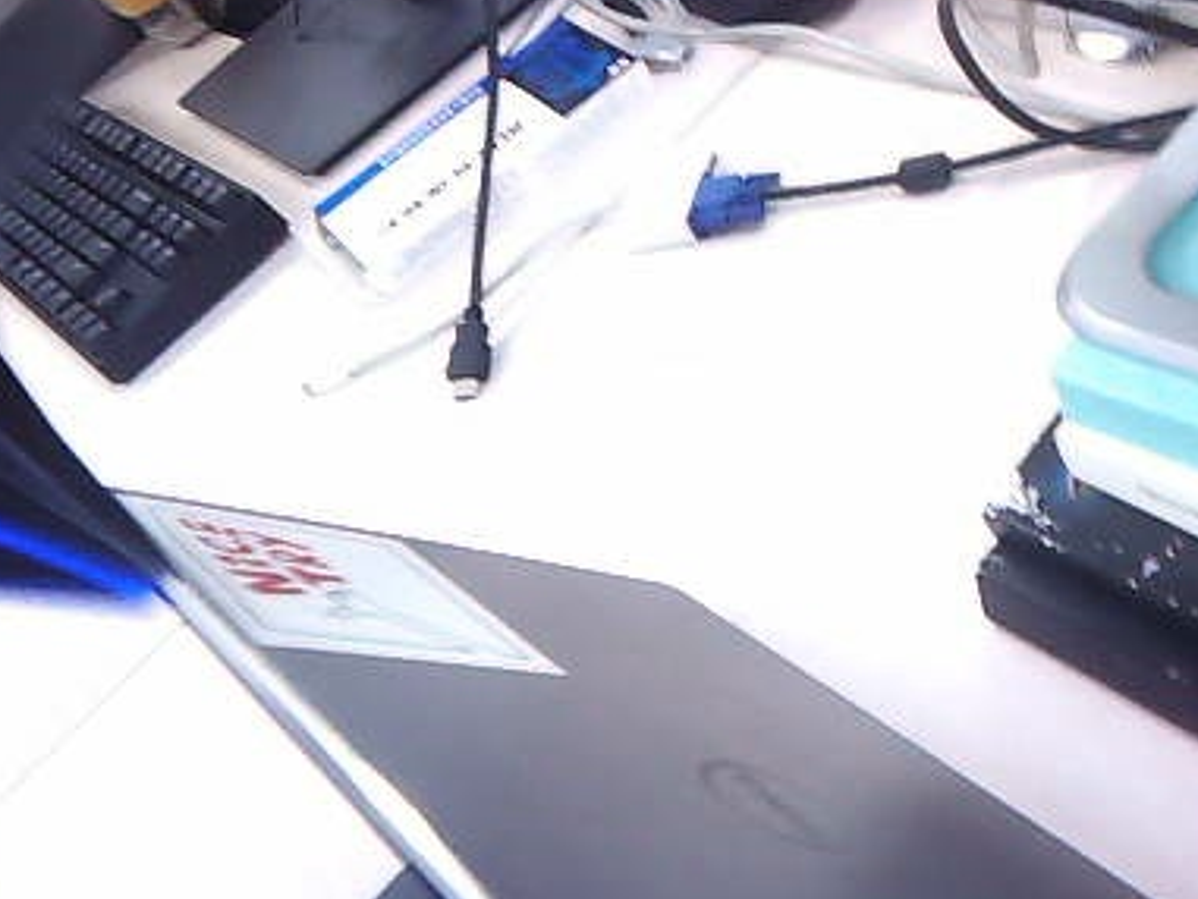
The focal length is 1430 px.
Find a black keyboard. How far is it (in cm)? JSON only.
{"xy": [114, 237], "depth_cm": 86.7}
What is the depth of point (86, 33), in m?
0.212
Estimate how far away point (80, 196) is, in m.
0.920
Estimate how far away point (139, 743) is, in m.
0.619
